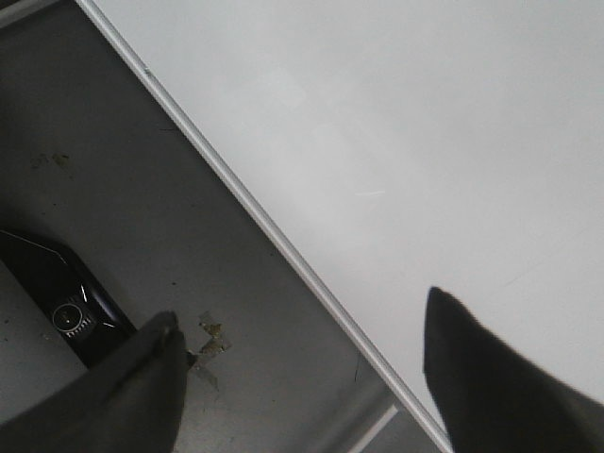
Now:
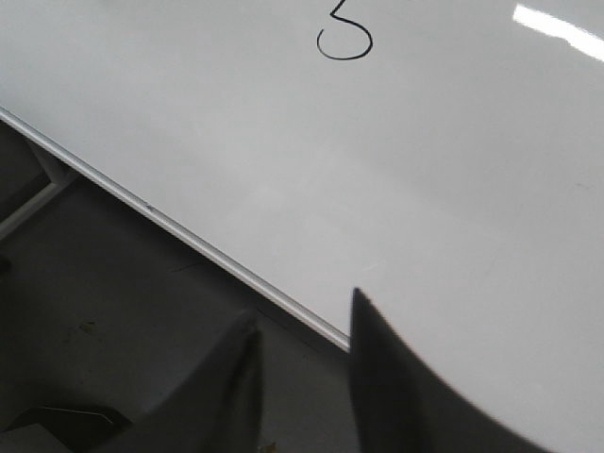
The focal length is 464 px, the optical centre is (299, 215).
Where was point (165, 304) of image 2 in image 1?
[146, 162]
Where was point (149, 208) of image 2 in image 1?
[147, 72]
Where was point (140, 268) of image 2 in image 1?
[129, 116]
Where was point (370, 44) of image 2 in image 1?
out of view
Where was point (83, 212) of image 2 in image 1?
[81, 33]
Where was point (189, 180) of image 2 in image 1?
[201, 59]
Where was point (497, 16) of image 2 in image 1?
out of view
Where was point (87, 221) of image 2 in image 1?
[83, 44]
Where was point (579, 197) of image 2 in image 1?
out of view
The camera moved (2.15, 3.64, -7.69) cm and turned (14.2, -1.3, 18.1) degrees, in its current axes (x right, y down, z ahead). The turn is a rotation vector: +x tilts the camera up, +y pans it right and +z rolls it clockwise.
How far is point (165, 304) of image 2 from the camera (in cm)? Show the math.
In image 1: (146, 162)
Lens distortion: small
With the camera's turn undone = (146, 162) rotated by (-14.2, 1.3, -18.1) degrees = (165, 325)
Disparity in y = 325 - 304 = 21 px
Pixels from centre = 325 - 215 = 110 px
Depth = (focal length · move down - pixels from centre · move ahead) / disparity = (464 · 3.64 - 110 · (-7.69)) / 21 = (1688.96 - (-845.9)) / 21 = 2534.86 / 21 = 120.7 cm
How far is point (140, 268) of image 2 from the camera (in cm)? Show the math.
In image 1: (129, 116)
Lens distortion: small
With the camera's turn undone = (129, 116) rotated by (-14.2, 1.3, -18.1) degrees = (138, 286)
Disparity in y = 286 - 268 = 18 px
Pixels from centre = 286 - 215 = 71 px
Depth = (focal length · move down - pixels from centre · move ahead) / disparity = (464 · 3.64 - 71 · (-7.69)) / 18 = (1688.96 - (-545.99)) / 18 = 2234.95 / 18 = 124.2 cm
